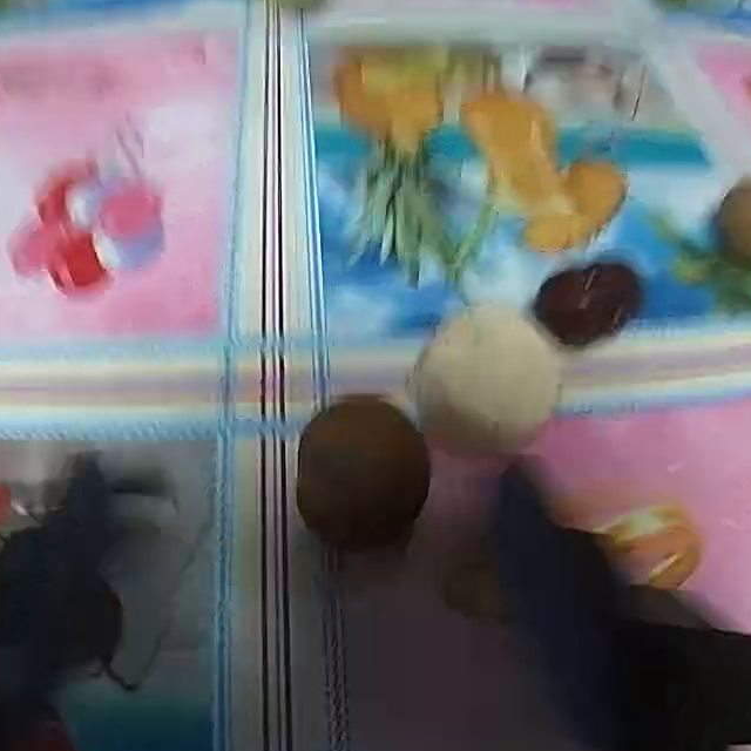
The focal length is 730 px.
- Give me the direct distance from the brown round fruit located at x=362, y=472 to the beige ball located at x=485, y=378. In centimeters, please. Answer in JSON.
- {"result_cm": 3.1}
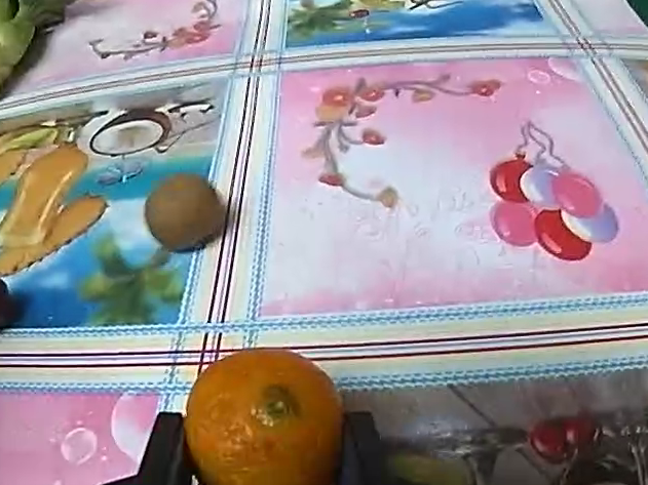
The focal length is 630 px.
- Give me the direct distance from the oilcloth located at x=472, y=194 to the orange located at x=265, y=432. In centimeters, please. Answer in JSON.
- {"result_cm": 11.3}
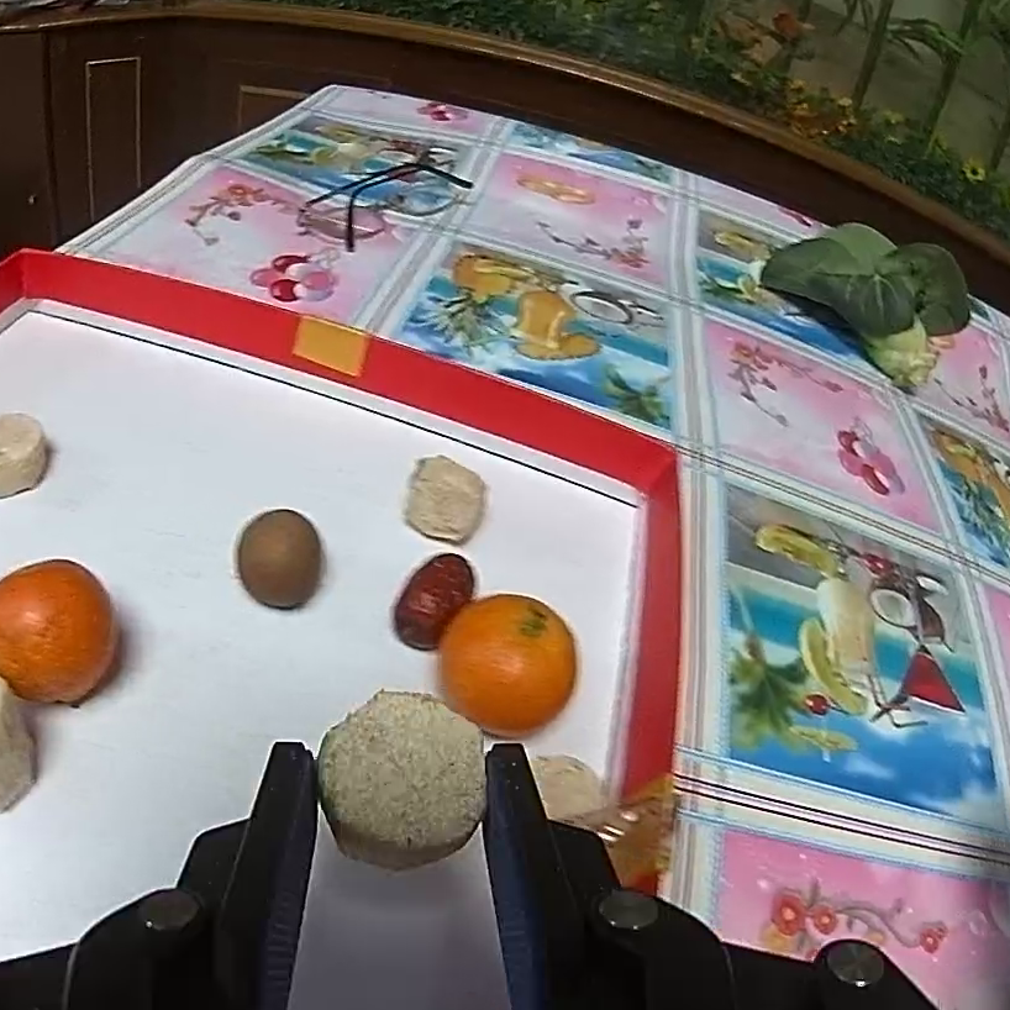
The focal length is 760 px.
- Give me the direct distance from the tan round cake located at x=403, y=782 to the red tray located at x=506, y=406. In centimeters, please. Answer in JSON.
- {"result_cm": 16.2}
